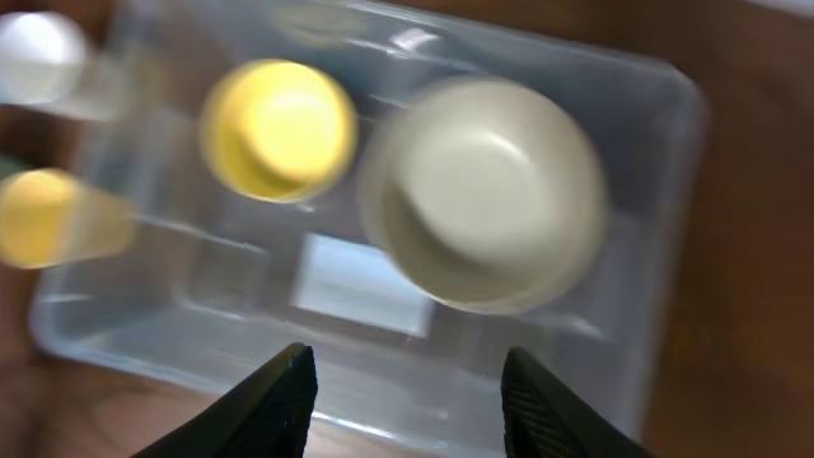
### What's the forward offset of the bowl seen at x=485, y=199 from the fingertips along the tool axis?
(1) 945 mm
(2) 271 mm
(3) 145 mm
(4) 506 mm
(2)

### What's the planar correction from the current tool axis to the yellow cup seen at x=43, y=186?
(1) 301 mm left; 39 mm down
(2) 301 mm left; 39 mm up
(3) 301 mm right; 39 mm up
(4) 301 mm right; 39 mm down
(1)

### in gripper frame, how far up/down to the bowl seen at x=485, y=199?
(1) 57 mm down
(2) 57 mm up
(1)

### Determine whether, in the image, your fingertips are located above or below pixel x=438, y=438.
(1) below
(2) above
(2)

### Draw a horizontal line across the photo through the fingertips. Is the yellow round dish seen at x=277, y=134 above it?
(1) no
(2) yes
(2)

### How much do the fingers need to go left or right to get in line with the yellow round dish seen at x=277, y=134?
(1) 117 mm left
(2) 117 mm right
(1)

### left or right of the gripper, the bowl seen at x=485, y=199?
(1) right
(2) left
(1)

